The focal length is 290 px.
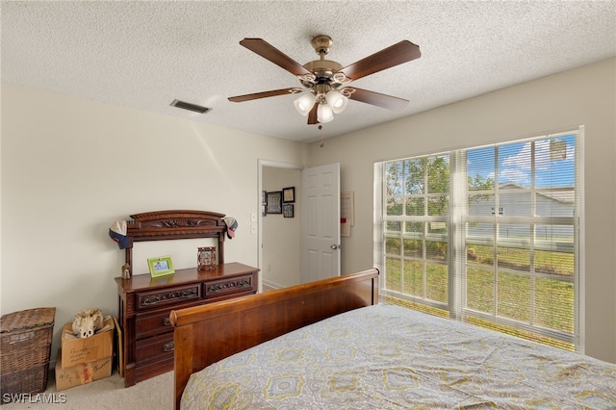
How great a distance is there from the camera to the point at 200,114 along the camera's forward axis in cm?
320

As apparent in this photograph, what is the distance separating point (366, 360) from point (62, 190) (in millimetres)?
2956

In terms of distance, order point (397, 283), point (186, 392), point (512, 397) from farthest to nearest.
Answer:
point (397, 283), point (186, 392), point (512, 397)

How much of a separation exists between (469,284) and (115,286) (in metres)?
3.52

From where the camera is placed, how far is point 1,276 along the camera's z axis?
238 cm

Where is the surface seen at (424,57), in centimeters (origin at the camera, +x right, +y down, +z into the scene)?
(82, -103, 203)

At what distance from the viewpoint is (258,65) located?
2139 millimetres

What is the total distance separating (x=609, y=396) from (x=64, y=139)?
4.00 meters

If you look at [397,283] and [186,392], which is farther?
[397,283]

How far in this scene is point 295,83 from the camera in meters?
2.39

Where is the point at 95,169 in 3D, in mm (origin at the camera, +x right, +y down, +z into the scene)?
(-2067, -342, 2830)

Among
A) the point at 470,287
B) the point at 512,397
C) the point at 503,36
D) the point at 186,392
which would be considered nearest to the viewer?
the point at 512,397

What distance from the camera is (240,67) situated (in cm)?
217

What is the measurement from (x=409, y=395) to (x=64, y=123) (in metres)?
3.40

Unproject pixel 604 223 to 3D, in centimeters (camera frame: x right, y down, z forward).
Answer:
(213, 13, 209)

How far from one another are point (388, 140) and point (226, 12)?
2.42 m

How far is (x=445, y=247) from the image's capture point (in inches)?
120

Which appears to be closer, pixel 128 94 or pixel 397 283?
pixel 128 94

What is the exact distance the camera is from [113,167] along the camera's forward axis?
9.60 feet

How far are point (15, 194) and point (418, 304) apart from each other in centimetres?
398

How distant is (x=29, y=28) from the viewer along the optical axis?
5.60 feet

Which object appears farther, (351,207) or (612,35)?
(351,207)

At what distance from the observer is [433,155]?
315 cm
